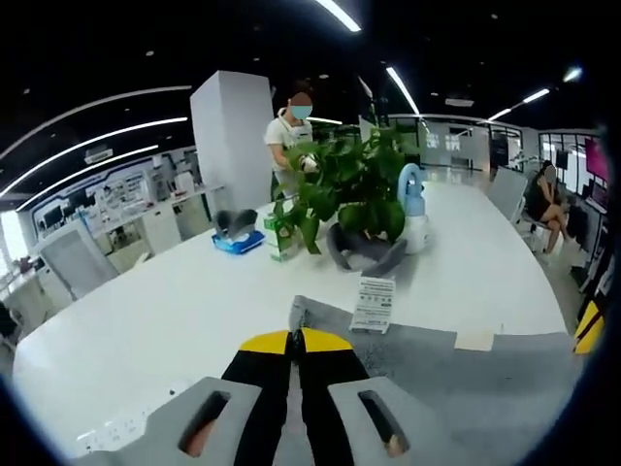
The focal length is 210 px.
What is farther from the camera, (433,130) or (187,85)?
(433,130)

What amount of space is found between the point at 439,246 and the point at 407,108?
6.650 m

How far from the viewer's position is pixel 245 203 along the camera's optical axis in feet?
9.628

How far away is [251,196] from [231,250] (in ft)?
8.437

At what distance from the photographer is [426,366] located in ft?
0.312

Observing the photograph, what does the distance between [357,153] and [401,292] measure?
285mm

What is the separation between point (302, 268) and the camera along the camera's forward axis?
1.527 feet

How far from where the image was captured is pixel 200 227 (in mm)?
3439

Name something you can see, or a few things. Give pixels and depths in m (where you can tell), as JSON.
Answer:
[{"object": "leafy potted plant", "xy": [344, 189], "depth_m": 0.403}, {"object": "towel", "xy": [456, 374]}, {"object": "white care label", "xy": [375, 304], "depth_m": 0.128}, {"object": "pale blue watering can", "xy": [416, 204], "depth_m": 0.406}]

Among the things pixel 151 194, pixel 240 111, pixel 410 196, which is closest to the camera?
pixel 410 196

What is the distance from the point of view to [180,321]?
1.066 ft

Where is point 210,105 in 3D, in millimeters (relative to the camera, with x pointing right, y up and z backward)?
(-1485, 2090, -2563)

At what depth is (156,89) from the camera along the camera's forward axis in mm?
2169

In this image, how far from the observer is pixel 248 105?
2.724 m

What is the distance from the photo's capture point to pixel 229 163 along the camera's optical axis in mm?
2674

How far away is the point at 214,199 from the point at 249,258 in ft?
10.101

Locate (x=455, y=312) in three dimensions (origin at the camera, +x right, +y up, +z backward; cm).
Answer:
(25.6, -12.7, -25.7)

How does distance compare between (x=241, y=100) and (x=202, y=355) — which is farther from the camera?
(x=241, y=100)
